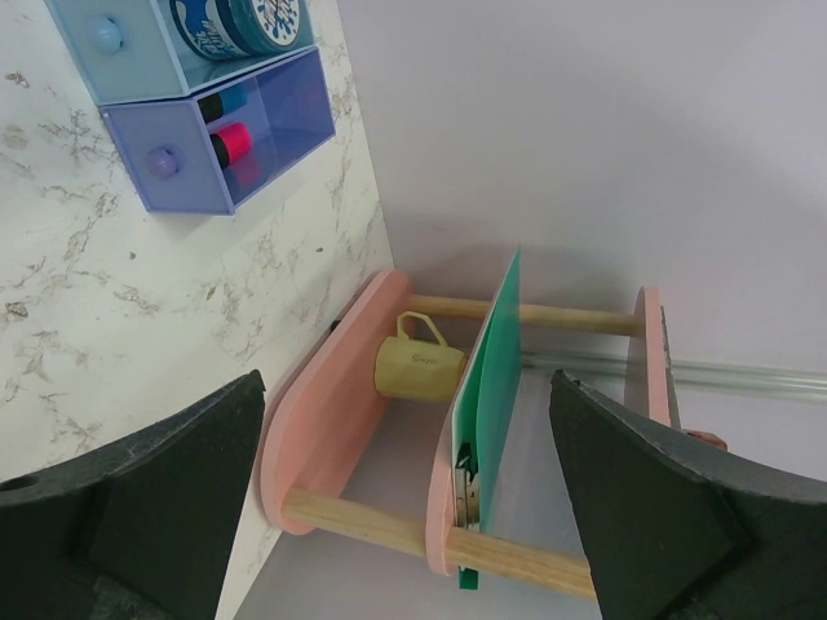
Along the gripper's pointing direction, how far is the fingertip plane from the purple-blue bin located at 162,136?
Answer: Something like 21.0 cm.
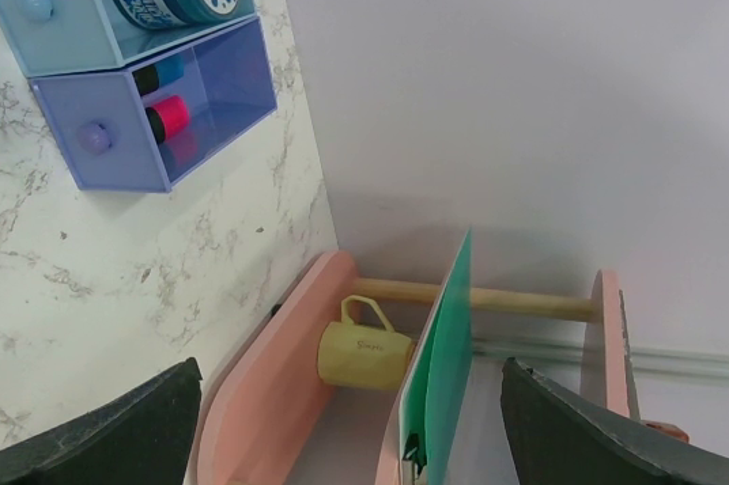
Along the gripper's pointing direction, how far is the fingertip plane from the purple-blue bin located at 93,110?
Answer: Something like 21.1 cm.
